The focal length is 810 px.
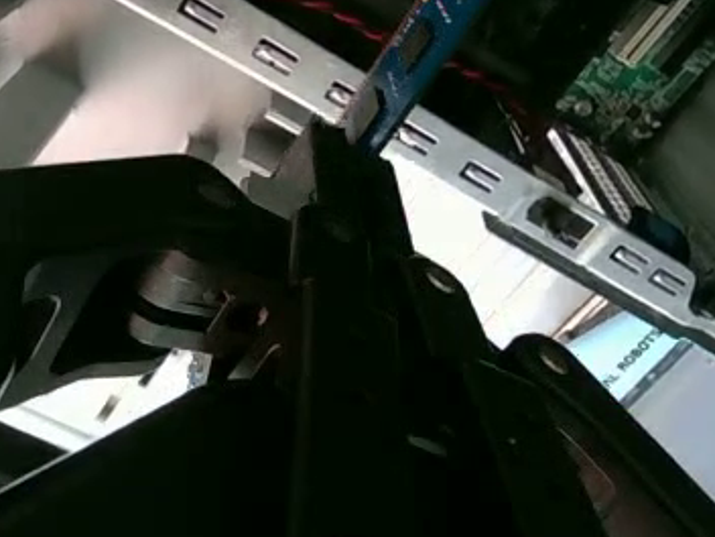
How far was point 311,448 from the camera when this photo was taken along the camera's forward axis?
77 millimetres

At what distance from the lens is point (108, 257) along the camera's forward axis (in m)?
0.10

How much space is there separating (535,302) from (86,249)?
15.45 inches

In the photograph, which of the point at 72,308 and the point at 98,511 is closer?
the point at 98,511

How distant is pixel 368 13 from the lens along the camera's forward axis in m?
0.21

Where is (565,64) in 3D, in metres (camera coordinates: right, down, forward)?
(0.079, -0.078, 0.313)

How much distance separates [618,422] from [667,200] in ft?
0.88

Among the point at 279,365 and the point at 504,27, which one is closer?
the point at 279,365

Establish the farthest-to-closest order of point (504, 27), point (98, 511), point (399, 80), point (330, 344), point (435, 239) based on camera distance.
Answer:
point (435, 239)
point (504, 27)
point (399, 80)
point (330, 344)
point (98, 511)

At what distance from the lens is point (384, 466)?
79 millimetres

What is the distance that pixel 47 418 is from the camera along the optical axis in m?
0.51

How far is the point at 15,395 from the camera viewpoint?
94mm

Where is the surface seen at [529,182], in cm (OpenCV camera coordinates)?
(4.7, -2.4, 22.9)

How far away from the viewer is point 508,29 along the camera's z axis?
362 mm

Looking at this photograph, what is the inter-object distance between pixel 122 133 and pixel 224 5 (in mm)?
209

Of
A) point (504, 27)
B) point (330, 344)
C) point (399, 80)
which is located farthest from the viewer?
point (504, 27)

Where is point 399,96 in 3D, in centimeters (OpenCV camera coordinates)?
(0.8, -3.4, 15.8)

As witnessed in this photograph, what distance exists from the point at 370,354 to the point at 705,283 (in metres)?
0.24

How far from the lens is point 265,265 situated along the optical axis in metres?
0.11

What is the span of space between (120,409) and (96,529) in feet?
1.51

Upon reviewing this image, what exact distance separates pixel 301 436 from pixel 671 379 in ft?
1.38

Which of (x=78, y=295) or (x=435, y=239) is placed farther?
(x=435, y=239)

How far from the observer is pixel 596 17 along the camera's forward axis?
30.8 centimetres
